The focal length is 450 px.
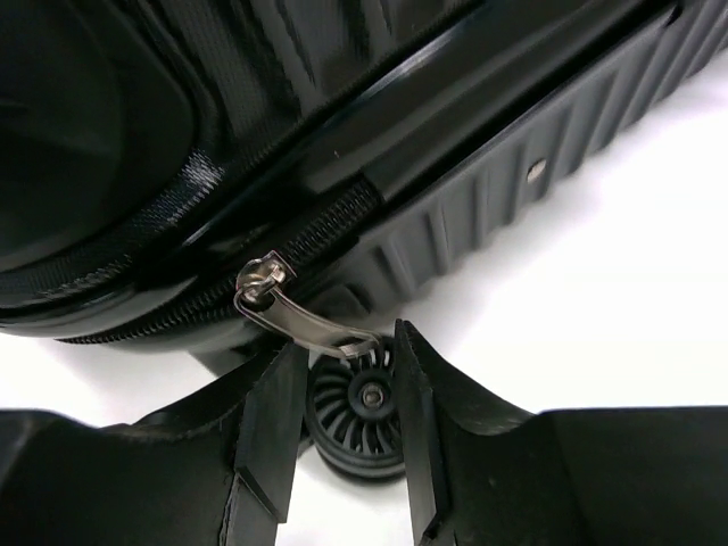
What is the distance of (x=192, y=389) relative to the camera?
0.233 metres

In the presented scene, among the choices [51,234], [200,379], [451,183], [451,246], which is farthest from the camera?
[200,379]

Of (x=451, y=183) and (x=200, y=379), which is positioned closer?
(x=451, y=183)

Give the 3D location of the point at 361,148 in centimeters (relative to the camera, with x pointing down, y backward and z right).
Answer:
(-3.3, -11.7, -0.1)

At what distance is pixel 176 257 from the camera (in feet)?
0.376

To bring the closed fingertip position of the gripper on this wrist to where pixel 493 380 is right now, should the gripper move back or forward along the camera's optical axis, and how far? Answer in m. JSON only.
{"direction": "forward", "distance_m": 0.048}

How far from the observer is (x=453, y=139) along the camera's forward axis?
0.408 feet

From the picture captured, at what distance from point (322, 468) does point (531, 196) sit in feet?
0.498

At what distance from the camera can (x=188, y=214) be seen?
112 mm

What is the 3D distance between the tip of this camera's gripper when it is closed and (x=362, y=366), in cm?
3.3

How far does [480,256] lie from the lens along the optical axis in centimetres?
22.1

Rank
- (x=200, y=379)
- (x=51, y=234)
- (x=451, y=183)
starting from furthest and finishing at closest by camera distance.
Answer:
1. (x=200, y=379)
2. (x=451, y=183)
3. (x=51, y=234)

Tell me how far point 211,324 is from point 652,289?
7.17 inches

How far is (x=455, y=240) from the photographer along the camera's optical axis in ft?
0.580

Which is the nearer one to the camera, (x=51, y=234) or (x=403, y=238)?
(x=51, y=234)

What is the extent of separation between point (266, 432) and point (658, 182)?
8.44 inches

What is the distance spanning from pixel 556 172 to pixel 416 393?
141mm

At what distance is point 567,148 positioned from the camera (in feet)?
0.580

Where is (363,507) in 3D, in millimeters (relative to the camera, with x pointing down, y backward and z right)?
(99, -191, -1)

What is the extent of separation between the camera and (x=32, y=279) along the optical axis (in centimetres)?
10.9

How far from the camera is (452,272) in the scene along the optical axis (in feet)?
0.727

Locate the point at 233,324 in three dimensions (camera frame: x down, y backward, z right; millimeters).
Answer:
(14, -128, -38)

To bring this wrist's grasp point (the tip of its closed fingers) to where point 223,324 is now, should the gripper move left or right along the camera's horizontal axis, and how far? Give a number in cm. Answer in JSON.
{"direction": "left", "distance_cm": 3.5}

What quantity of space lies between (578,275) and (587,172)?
0.185ft

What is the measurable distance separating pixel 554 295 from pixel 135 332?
17.0cm

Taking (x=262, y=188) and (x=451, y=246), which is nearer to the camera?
(x=262, y=188)

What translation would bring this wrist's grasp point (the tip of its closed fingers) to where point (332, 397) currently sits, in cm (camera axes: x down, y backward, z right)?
(2.8, -2.7, -0.8)
